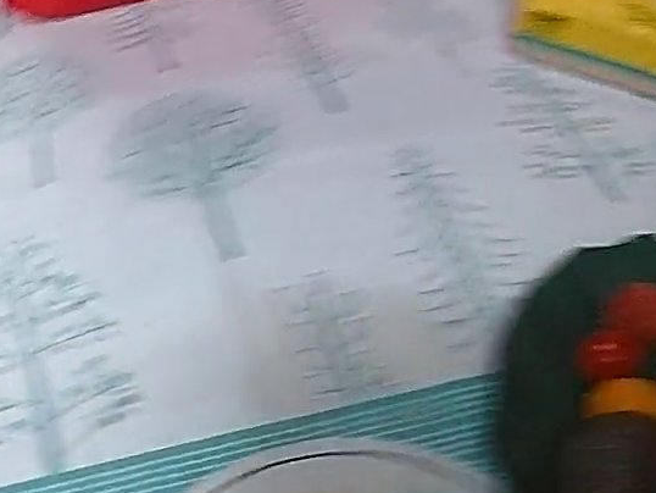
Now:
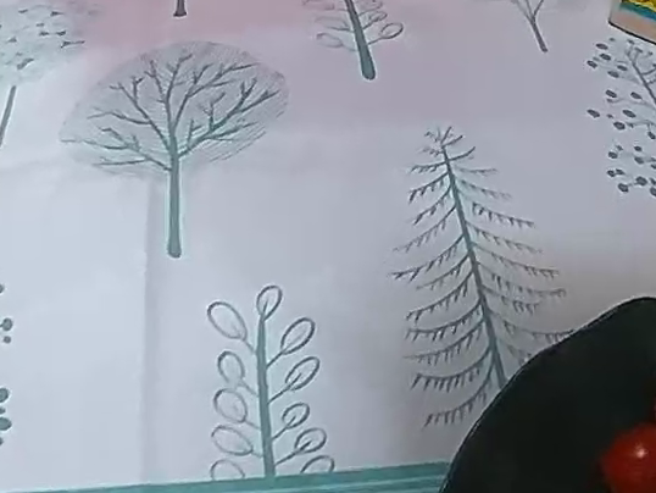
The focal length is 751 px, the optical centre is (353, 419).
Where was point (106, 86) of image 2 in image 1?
[130, 129]
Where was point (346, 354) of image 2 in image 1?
[385, 312]
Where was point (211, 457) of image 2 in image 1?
[307, 397]
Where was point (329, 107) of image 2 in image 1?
[317, 137]
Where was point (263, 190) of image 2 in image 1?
[288, 203]
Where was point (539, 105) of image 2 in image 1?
[468, 121]
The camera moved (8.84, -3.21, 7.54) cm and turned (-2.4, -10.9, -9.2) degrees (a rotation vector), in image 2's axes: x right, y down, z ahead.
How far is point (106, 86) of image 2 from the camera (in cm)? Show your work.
Same point in image 1: (130, 129)
Lens distortion: too large to triangulate
Depth ≈ 30.1 cm
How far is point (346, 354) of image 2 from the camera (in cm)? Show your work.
Same point in image 1: (385, 312)
Lens distortion: small
Without the rotation = (385, 312) rotated by (2.4, 10.9, 9.2) degrees = (551, 295)
Parallax in x = 551 - 346 = 205 px
Pixels from centre = 551 - 353 = 198 px
Depth = (focal length × move right - pixels from centre × move ahead) / parallax = (751 × 8.84 - 198 × 7.54) / 205 = (6638.84 - 1492.92) / 205 = 5145.92 / 205 = 25.1 cm
